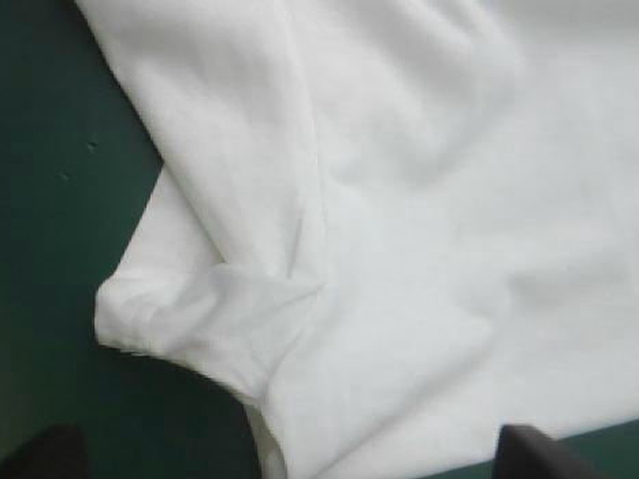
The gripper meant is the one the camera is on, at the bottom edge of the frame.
Say how the jaws should travel, in their own frame, to arrive at the T-shirt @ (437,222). (in cm) No need to be exact. Write numbers in words.
right five centimetres, up one centimetre, forward fourteen centimetres

